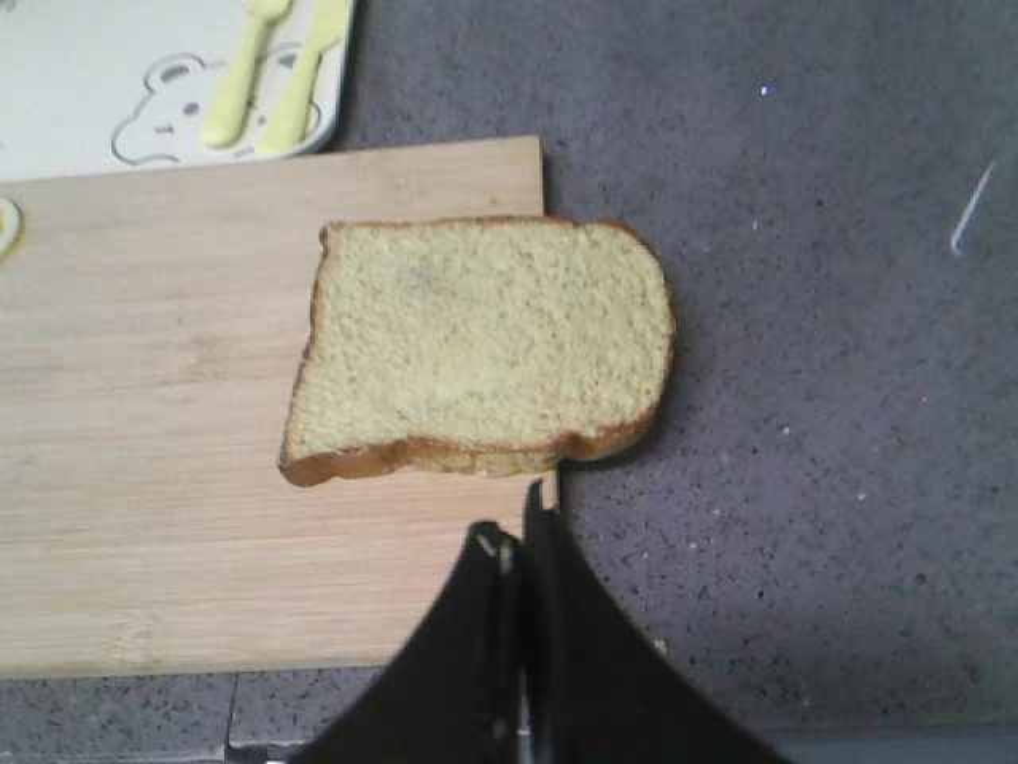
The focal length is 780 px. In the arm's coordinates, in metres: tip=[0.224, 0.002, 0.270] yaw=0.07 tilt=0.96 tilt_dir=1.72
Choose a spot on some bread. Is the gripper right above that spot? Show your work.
Bread: at (489, 346)
Going straight down, the gripper lands at: (582, 745)
Error right in the picture ≈ -0.024 m
Error up in the picture ≈ 0.130 m
Picture right, in the arm's axes = (cos(yaw), sin(yaw)) = (cos(0.07), sin(0.07)) = (0.998, 0.070)
Picture up, in the arm's axes = (-sin(yaw), cos(yaw)) = (-0.070, 0.998)
Move = error right * picture right + error up * picture up = -0.024 * (0.998, 0.070) + 0.130 * (-0.070, 0.998) = (-0.033, 0.128) m
Goal = tip + move = (0.224, 0.002) + (-0.033, 0.128) = (0.191, 0.130) m
Length of the move = sqrt((-0.033)^2 + 0.128^2) = 0.132 m
Lined up (within 0.02 m)? 0.132 >= 0.02, so no
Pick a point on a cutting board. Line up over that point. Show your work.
Cutting board: at (161, 549)
Going straight down, the gripper lands at: (582, 745)
Error right in the picture ≈ -0.145 m
Error up in the picture ≈ 0.066 m
Picture right, in the arm's axes = (cos(yaw), sin(yaw)) = (cos(0.07), sin(0.07)) = (0.998, 0.070)
Picture up, in the arm's axes = (-sin(yaw), cos(yaw)) = (-0.070, 0.998)
Move = error right * picture right + error up * picture up = -0.145 * (0.998, 0.070) + 0.066 * (-0.070, 0.998) = (-0.149, 0.056) m
Goal = tip + move = (0.224, 0.002) + (-0.149, 0.056) = (0.075, 0.058) m
Length of the move = sqrt((-0.149)^2 + 0.056^2) = 0.159 m
Lined up before the move (within 0.02 m)? 0.159 >= 0.02, so no
